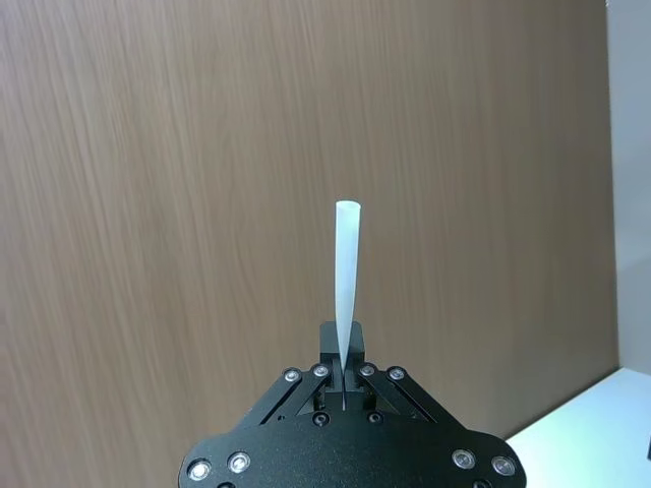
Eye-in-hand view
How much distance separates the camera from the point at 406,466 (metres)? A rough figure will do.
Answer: 0.10 m
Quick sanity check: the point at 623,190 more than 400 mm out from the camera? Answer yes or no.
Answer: yes
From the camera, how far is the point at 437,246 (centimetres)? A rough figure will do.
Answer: 51 cm
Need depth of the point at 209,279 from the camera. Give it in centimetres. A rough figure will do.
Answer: 36 cm
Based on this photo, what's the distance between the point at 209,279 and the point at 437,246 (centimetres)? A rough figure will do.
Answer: 29 cm
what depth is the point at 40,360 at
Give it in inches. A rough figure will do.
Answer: 12 in
